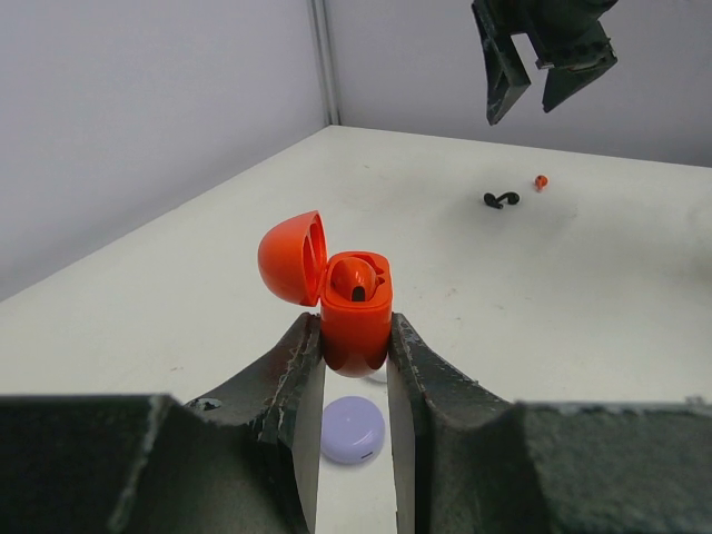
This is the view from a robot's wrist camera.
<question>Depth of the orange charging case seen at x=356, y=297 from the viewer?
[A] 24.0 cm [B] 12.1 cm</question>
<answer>B</answer>
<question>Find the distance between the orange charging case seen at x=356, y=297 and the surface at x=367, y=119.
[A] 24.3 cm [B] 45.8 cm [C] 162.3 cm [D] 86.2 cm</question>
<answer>D</answer>
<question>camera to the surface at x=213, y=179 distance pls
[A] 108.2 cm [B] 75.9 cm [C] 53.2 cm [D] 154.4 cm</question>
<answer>B</answer>
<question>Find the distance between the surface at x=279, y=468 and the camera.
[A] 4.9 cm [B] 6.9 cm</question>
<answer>B</answer>
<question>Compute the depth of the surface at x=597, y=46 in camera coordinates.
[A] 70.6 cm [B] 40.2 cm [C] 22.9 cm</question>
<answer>B</answer>
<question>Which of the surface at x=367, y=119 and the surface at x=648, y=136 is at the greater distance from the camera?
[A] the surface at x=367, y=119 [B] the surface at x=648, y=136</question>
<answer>A</answer>
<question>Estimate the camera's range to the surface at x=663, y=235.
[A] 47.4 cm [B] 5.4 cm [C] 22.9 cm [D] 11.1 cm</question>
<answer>A</answer>
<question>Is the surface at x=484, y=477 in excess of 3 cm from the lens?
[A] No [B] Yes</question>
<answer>B</answer>
